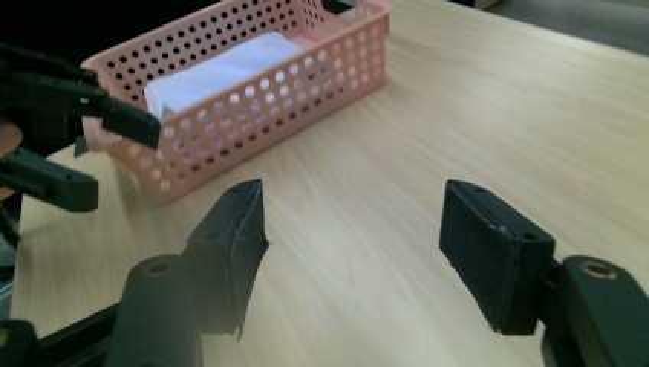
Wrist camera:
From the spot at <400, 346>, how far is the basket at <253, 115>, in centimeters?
22.3 cm
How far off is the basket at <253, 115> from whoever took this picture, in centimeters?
30.6 cm
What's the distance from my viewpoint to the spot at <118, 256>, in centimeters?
28.8 cm
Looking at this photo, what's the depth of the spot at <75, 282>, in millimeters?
279 mm
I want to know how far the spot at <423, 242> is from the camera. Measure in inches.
9.4 in
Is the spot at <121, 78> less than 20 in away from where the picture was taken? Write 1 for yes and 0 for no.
1
